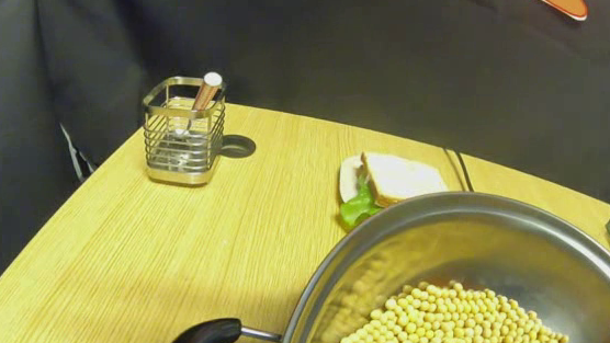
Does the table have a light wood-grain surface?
Yes, it does.
How far is pixel 194,2 from me, looking through this camera?
51.6 centimetres
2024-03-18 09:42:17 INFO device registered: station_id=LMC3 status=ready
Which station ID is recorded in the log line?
LMC3
Distance of the steel pot at 472,241 from the lens?
22.7 centimetres
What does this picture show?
It shows a wooden table with a metal utensil holder, bread with something green and leafy, and a large metal pan holding many small round yellowish beans, against a dark backdrop.
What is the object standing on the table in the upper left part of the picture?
It is a metal wire utensil holder.
